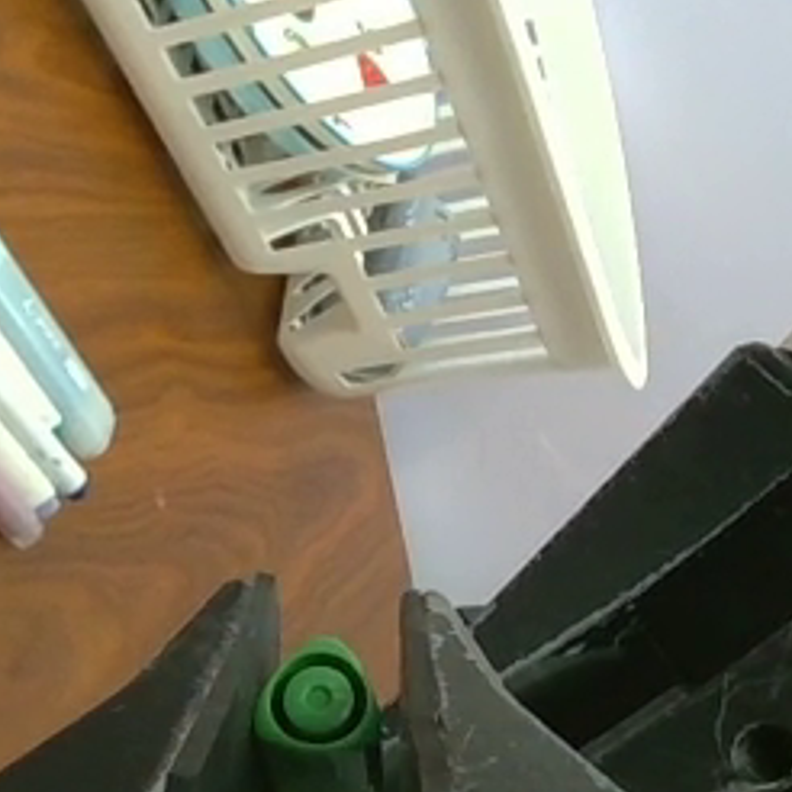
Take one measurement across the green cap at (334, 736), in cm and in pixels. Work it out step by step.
Actual size ~ 1.3 cm
Opposite edges: (255, 742), (378, 734)
Apparent size = sqrt((378 - 255)**2 + (742 - 734)**2) = 123 px
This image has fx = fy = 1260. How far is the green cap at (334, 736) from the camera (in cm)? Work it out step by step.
Depth = focal length * actual size / apparent size = 1260 * 1.3 / 123 = 13.3 cm
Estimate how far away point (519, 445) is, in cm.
77.0
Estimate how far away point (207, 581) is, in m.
0.490
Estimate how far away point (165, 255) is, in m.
0.508
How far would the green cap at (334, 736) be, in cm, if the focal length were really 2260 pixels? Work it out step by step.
Depth = focal length * actual size / apparent size = 2260 * 1.3 / 123 = 23.9 cm
